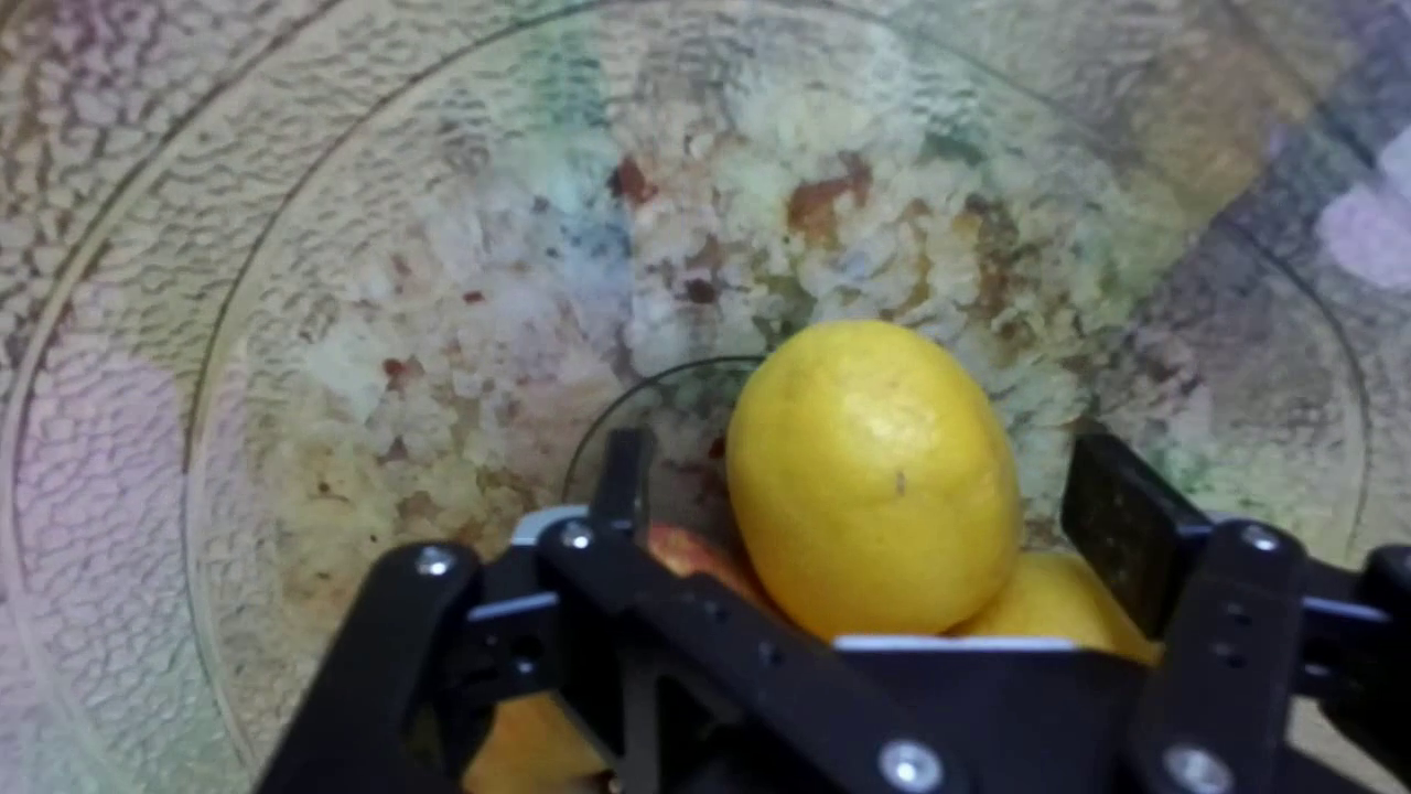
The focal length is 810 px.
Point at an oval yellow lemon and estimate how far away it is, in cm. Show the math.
Position in the image: (871, 475)
Endpoints: (727, 487), (1015, 470)
Apparent span = sqrt((1015 - 727)**2 + (487 - 470)**2) = 289 px
Actual span ~ 5.8 cm
Depth = focal length * actual span / apparent span = 810 * 5.8 / 289 = 16.3 cm
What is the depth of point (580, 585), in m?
0.105
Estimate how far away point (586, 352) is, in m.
0.188
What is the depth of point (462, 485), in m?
0.201
